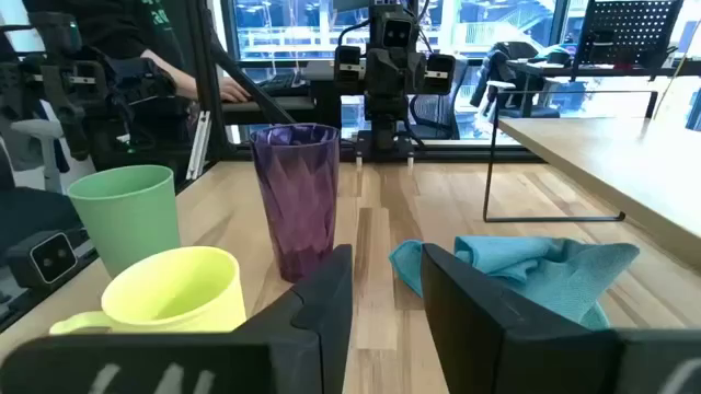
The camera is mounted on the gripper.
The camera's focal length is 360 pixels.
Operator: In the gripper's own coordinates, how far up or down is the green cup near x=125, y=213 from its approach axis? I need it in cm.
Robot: 6.7cm down
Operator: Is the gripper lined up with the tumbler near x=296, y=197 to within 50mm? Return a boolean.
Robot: false
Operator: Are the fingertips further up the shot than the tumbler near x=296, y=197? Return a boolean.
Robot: false
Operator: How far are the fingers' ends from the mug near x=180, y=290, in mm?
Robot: about 249mm
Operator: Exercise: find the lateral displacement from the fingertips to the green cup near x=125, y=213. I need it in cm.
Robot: 21.7cm left
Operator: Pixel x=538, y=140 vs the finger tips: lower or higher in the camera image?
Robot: higher
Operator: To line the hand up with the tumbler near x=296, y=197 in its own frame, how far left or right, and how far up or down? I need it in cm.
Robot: 7.0cm left, then 6.4cm down
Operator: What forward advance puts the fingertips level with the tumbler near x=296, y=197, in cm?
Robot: about 22.9cm
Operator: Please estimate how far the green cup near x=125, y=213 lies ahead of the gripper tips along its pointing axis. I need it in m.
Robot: about 0.193m
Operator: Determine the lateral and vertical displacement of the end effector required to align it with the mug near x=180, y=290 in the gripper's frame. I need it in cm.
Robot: 15.7cm left, then 11.8cm down
